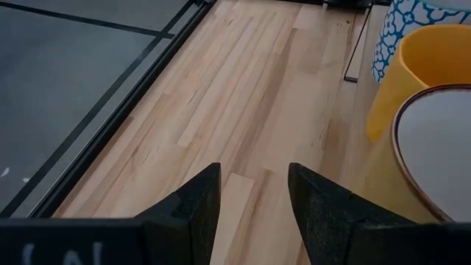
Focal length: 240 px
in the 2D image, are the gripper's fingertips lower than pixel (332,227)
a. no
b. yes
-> a
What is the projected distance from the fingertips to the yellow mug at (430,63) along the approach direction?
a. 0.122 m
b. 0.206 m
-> a
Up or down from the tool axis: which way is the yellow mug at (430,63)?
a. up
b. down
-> a
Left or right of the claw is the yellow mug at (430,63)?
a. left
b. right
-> b
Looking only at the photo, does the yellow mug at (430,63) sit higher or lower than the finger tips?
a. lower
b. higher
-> b
